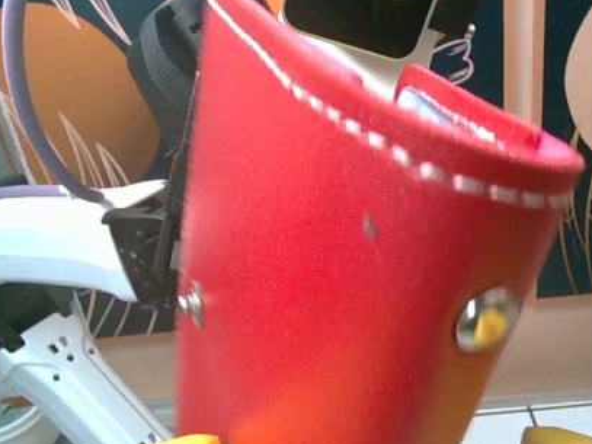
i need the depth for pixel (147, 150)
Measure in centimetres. I'd say 69.6 centimetres.
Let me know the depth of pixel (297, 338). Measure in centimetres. Around 7.4 centimetres.
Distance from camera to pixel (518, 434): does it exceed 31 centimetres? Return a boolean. true
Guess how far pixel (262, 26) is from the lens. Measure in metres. Its depth is about 0.068 metres.
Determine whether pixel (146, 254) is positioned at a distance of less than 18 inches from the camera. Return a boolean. true
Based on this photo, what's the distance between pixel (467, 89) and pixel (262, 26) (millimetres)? About 607 millimetres apart.
